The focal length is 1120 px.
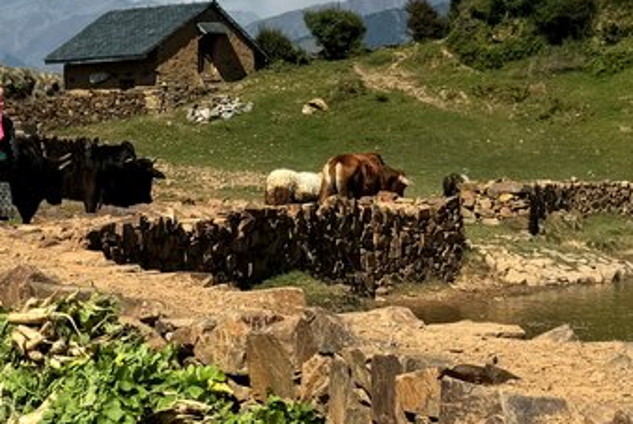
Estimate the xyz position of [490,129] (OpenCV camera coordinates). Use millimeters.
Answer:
(4650, -2199, 30850)

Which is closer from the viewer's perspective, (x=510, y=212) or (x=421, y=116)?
(x=510, y=212)

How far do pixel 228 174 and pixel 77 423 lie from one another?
20.1 m

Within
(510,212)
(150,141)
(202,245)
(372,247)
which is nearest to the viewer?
(202,245)

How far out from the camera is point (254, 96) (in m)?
34.9

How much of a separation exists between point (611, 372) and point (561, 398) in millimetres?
728

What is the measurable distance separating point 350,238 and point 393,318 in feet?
29.7

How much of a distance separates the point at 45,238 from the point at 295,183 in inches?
324

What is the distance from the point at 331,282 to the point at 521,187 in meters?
6.91

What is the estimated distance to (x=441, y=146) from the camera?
29272 mm

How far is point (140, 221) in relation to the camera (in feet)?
35.3

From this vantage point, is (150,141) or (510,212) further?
(150,141)

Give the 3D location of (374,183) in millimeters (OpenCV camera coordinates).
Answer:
(848, -411, 16772)

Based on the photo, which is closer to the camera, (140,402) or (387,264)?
(140,402)

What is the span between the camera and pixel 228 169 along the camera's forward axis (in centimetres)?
2598

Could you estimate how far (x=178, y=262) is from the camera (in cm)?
1130

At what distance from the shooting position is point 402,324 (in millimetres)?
5579

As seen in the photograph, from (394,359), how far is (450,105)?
29.1m

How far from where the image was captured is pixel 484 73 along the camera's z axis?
3508cm

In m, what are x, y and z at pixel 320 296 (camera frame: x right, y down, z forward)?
(0.04, 0.97, 12.94)

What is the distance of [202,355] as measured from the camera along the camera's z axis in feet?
17.4

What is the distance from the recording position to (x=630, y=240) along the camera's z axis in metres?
19.1

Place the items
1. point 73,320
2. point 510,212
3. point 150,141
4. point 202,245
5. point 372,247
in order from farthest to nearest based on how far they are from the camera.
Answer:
point 150,141, point 510,212, point 372,247, point 202,245, point 73,320
